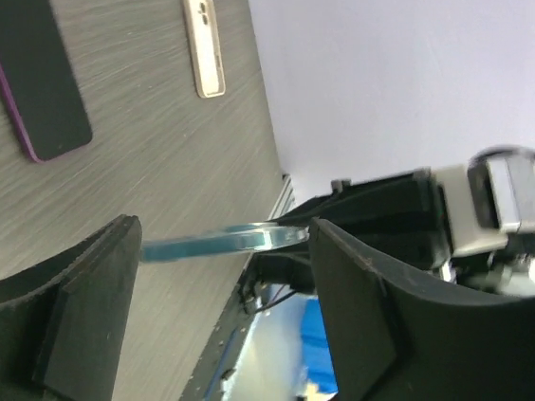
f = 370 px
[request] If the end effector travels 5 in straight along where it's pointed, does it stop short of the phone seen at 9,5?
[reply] Yes.
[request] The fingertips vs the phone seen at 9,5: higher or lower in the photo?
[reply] Lower.
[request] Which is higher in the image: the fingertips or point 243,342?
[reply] The fingertips.
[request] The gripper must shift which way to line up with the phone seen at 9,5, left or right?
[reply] Left.
